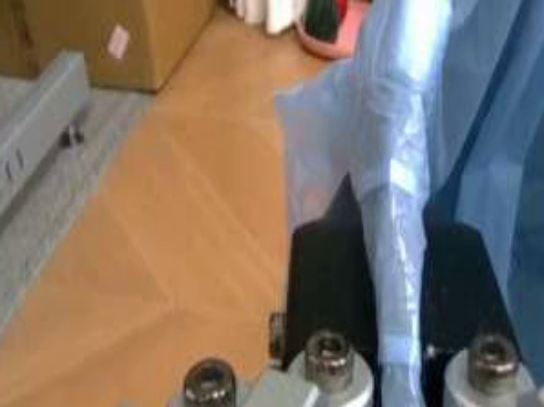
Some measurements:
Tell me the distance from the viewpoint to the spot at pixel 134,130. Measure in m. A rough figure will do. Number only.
1.09
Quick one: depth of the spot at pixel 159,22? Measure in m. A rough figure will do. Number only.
1.15
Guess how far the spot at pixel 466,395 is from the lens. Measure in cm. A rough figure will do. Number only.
9
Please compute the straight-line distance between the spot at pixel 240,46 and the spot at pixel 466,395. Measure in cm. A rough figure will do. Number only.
125
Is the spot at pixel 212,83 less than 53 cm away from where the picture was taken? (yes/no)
no
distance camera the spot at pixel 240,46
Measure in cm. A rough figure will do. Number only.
130
